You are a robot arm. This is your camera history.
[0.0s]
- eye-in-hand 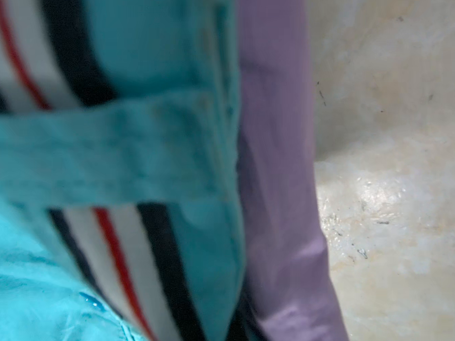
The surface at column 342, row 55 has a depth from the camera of seventeen centimetres.
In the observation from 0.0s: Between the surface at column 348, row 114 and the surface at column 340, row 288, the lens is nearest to the surface at column 348, row 114.
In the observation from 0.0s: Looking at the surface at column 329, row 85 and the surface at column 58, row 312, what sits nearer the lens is the surface at column 58, row 312.
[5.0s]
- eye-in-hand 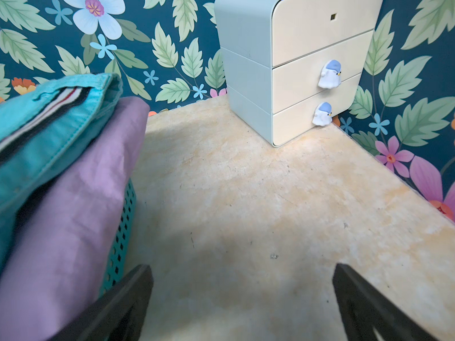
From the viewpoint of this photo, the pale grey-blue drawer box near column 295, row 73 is twenty-two centimetres away.
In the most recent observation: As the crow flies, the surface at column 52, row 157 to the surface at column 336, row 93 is thirty-three centimetres.
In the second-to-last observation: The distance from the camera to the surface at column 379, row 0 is fifteen centimetres.
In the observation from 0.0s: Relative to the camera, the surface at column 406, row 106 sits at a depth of seventeen centimetres.
